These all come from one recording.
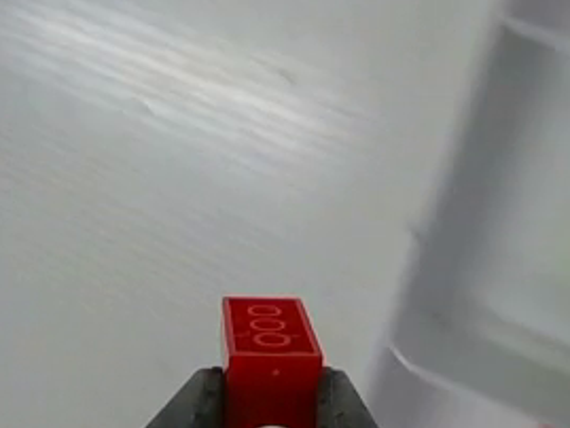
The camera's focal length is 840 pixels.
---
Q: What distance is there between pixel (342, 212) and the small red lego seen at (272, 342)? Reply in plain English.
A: Straight line: 0.149 metres.
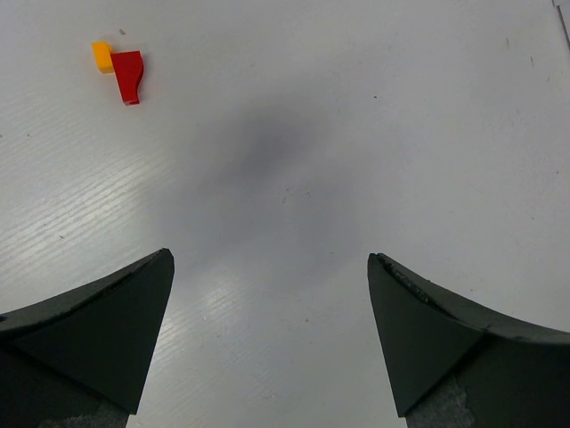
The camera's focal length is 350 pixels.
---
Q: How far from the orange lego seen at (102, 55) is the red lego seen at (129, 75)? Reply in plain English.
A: Roughly 0.019 metres.
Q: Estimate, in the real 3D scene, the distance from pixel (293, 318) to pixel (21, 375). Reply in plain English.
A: ~0.257 metres
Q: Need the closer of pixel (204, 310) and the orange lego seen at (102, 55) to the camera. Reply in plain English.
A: The orange lego seen at (102, 55) is in front.
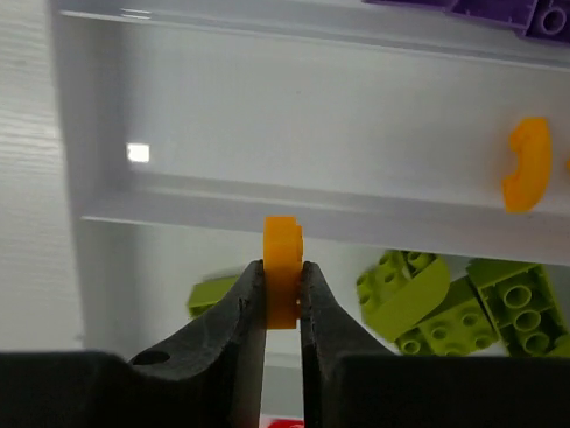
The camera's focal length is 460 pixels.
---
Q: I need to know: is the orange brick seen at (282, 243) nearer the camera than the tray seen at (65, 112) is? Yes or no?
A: Yes
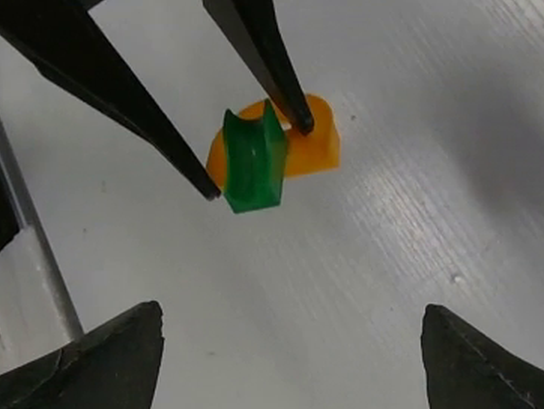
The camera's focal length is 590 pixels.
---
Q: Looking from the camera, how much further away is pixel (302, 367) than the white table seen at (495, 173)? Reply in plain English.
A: About 0.059 metres.
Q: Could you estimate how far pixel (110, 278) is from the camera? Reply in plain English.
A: Maybe 0.457 metres.
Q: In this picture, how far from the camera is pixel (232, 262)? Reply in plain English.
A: Somewhere near 0.384 metres.
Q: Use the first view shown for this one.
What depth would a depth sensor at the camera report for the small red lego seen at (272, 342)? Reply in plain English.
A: The depth is 0.139 metres.
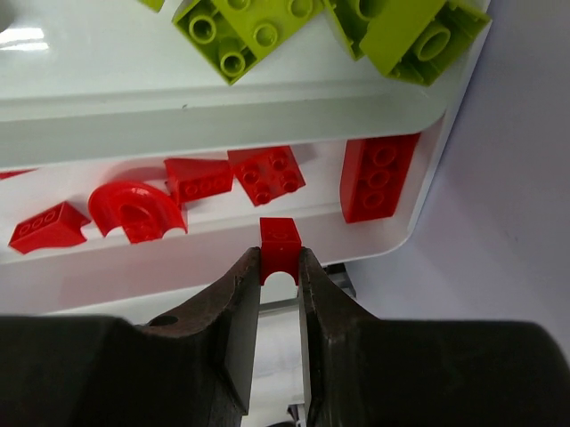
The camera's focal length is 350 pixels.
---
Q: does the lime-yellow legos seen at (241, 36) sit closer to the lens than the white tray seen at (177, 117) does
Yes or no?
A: Yes
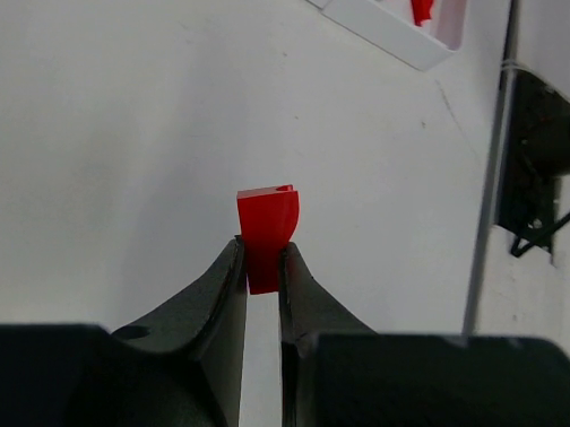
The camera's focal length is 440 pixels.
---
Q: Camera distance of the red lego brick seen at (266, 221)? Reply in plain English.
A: Roughly 0.138 metres.
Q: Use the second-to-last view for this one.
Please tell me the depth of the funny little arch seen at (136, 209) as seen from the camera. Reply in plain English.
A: Somewhere near 0.184 metres.
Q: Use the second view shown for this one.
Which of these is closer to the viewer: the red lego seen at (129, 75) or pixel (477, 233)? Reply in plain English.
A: The red lego seen at (129, 75).
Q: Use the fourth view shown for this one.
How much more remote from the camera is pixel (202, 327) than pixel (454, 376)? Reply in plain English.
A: Pixel (202, 327) is farther by 0.286 metres.
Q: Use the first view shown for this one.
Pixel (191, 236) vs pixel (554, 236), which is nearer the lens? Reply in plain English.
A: pixel (554, 236)
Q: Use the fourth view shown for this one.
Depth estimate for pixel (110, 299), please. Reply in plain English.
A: Depth: 0.455 metres.
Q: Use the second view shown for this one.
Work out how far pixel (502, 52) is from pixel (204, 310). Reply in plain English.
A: 0.369 metres or so.
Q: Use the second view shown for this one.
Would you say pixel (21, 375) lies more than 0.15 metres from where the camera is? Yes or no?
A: No
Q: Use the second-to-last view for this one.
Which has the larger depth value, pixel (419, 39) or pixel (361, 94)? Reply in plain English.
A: Pixel (361, 94), it's more distant.
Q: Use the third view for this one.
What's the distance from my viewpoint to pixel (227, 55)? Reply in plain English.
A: Pixel (227, 55) sits about 0.196 metres away.
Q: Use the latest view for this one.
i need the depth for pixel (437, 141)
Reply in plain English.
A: That's 0.441 metres.
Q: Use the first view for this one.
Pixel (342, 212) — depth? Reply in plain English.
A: Somewhere near 0.286 metres.
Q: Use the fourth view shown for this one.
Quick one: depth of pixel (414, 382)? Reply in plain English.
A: Maybe 0.301 metres.
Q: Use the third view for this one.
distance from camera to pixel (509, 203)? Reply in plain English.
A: It's 0.207 metres away.
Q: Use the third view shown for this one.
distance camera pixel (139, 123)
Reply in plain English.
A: Approximately 0.210 metres.
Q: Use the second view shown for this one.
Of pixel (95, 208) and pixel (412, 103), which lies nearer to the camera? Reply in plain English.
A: Pixel (95, 208) sits closer.
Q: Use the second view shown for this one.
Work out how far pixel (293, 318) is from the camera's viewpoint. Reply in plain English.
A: It's 0.308 metres away.
